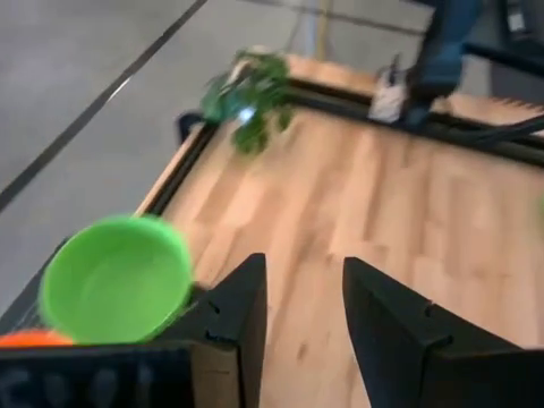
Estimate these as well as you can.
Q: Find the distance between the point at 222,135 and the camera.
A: Maybe 0.716 meters.
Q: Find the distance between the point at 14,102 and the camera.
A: Maybe 2.048 meters.
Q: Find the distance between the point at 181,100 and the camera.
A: Maybe 2.098 meters.
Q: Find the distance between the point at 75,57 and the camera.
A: Maybe 2.335 meters.
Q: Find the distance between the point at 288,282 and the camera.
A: Maybe 0.536 meters.
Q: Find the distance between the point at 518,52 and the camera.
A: Maybe 0.838 meters.
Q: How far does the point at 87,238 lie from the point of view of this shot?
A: The point at 87,238 sits about 0.331 meters away.
